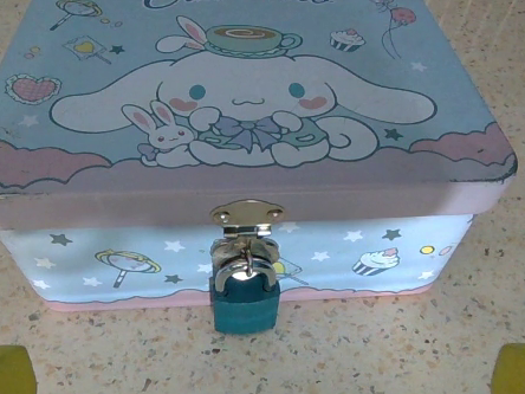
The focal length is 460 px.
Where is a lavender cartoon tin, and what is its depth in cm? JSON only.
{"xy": [147, 105], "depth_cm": 15.5}
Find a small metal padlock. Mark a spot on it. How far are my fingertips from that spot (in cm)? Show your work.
Where the fingertips would meet: at (261, 368), depth ~ 9.3 cm
Small metal padlock: at (244, 286), depth ~ 16.6 cm
Ahead = object depth - fingertip depth = 16.6 - 9.3 = 7.3 cm
Right of the fingertips ~ -0.5 cm
Down from the fingertips ~ -0.2 cm
Distance = sqrt(ahead**2 + right**2 + down**2) = sqrt(7.3**2 + (-0.5)**2 + (-0.2)**2) = 7.3 cm
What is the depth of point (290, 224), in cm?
15.0
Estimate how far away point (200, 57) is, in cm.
17.3
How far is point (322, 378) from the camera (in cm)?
17.4
